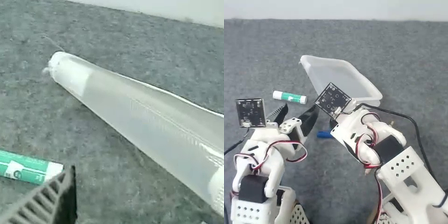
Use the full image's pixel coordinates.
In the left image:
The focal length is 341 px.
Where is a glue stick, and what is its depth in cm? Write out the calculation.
Position in the image: (8, 163)
Edge pixels: (6, 176), (11, 152)
Size in pixels = sqrt((11 - 6)^2 + (176 - 152)^2) = 25 px
Real size ≈ 2.0 cm
Distance from the camera = focal length * real size / size in pixels = 341 * 2.0 / 25 = 27.3 cm
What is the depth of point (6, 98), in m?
0.330
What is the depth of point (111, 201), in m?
0.289
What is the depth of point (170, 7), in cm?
47.4
